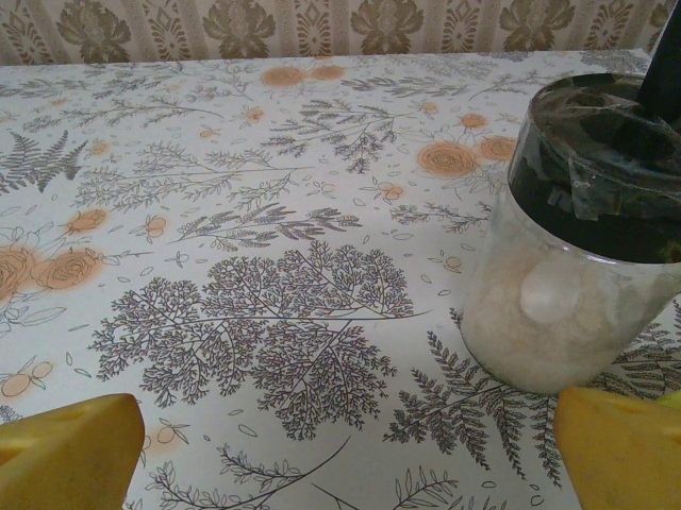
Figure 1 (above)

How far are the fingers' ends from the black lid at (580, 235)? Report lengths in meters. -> 0.078 m
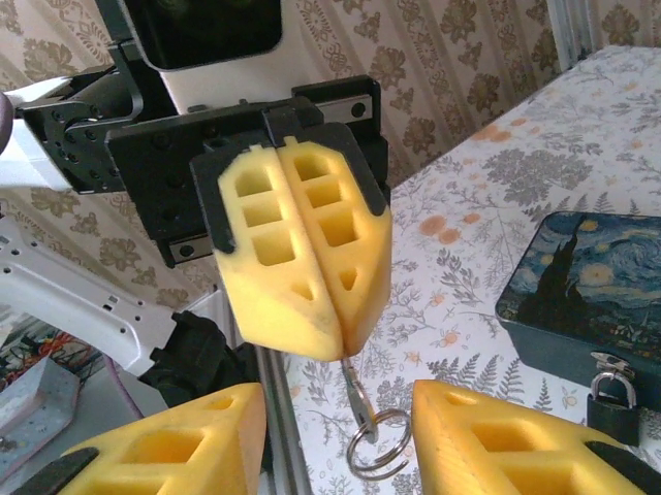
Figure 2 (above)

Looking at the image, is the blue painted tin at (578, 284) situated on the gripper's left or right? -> Right
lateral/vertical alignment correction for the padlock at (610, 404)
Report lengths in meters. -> 0.198 m right, 0.150 m down
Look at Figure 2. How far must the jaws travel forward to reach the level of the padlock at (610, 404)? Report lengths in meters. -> 0.139 m
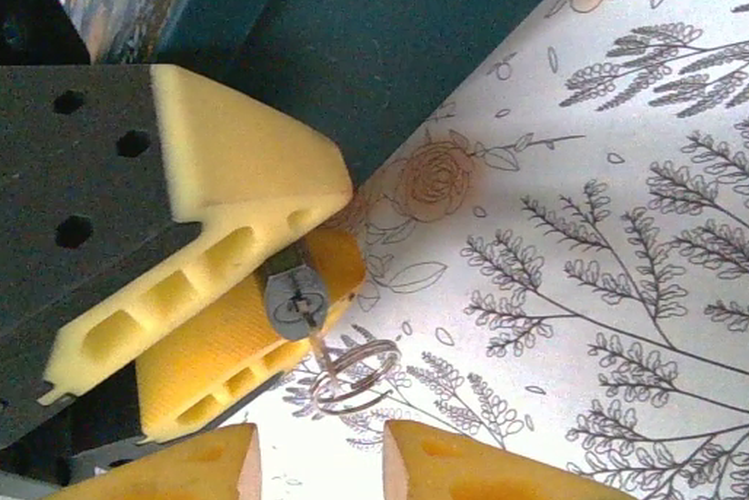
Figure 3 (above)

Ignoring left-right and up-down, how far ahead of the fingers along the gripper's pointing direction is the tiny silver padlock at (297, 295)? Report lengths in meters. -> 0.026 m
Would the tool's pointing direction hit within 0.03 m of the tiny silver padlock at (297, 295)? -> Yes
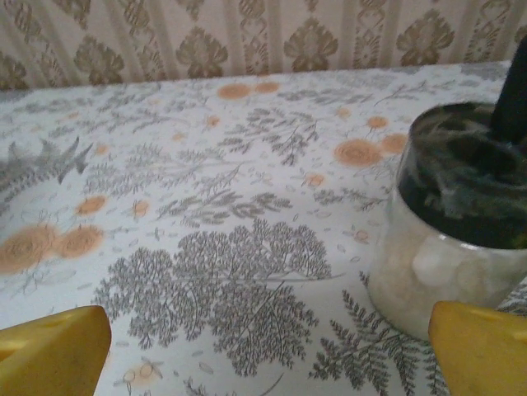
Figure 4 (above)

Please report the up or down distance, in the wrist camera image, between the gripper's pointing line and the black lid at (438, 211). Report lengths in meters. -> 0.018 m up
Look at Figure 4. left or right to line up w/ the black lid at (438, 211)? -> Right
